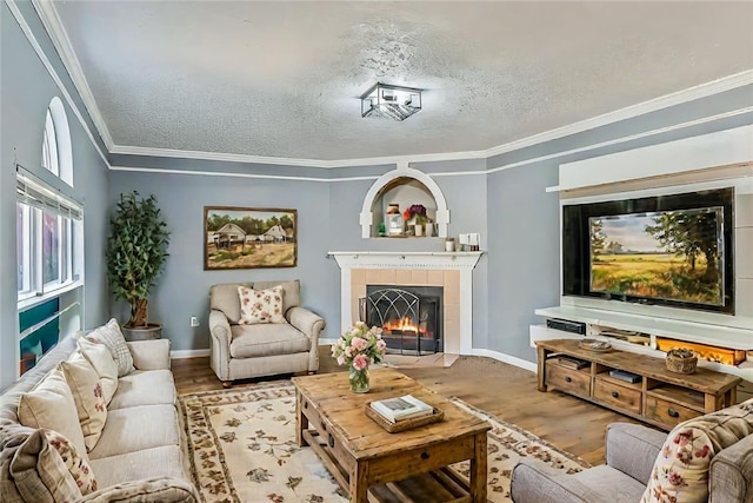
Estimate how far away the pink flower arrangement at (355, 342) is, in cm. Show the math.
Endpoints: (331, 346), (386, 346)
Real size ~ 32.3 cm
Apparent size = 386 - 331 = 55 px
Focal length ~ 460 px
Depth = focal length * real size / apparent size = 460 * 32.3 / 55 = 270.1 cm
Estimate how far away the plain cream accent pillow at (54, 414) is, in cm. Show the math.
Endpoints: (62, 374), (83, 458)
Real size ~ 31.7 cm
Apparent size = sqrt((83 - 62)**2 + (458 - 374)**2) = 87 px
Depth = focal length * real size / apparent size = 460 * 31.7 / 87 = 167.6 cm
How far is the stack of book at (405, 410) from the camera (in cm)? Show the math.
Endpoints: (369, 404), (433, 409)
Real size ~ 32.4 cm
Apparent size = sqrt((433 - 369)**2 + (409 - 404)**2) = 64 px
Depth = focal length * real size / apparent size = 460 * 32.4 / 64 = 232.9 cm
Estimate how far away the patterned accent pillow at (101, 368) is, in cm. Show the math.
Endpoints: (80, 336), (112, 399)
Real size ~ 39.6 cm
Apparent size = sqrt((112 - 80)**2 + (399 - 336)**2) = 71 px
Depth = focal length * real size / apparent size = 460 * 39.6 / 71 = 256.6 cm
